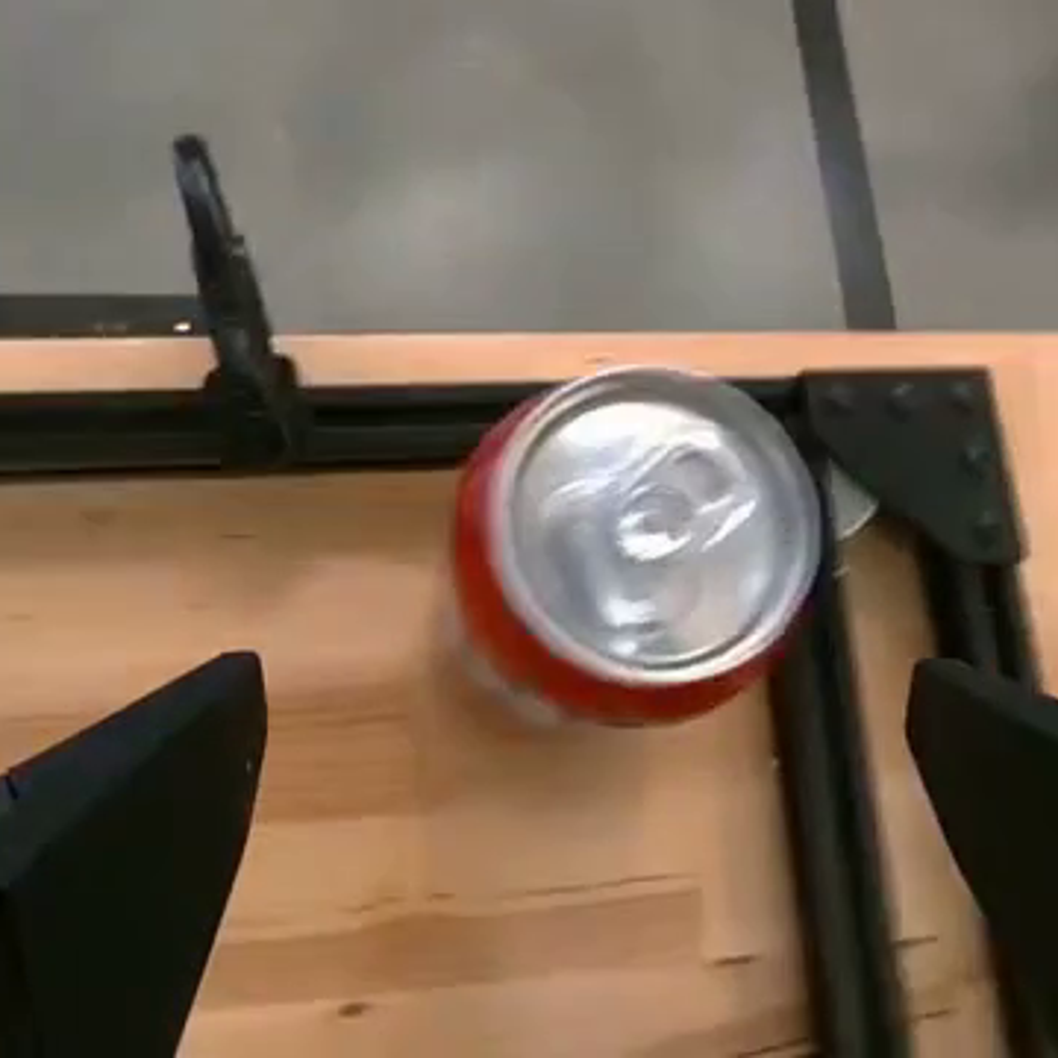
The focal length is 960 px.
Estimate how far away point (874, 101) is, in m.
1.382
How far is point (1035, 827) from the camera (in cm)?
8.5
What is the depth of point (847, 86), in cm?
138.2
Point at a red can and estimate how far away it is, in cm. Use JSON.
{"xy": [642, 574], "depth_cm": 21.8}
